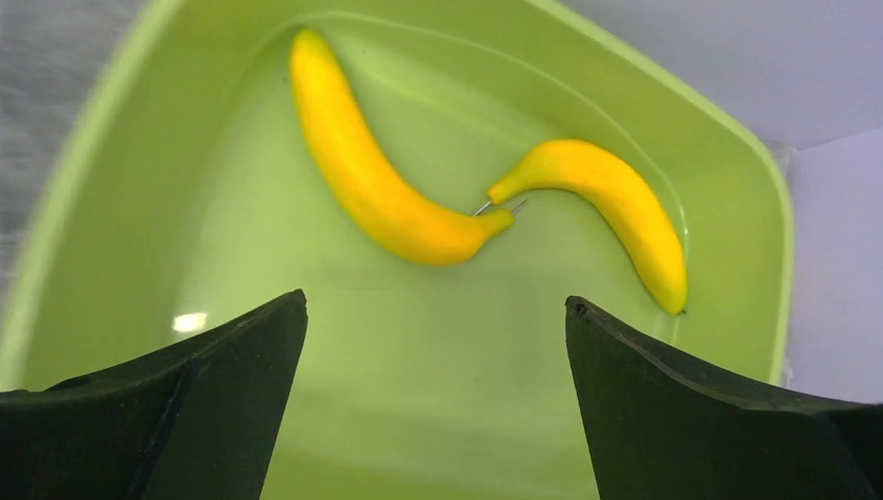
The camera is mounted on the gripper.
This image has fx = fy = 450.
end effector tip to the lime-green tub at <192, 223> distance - 0.148m
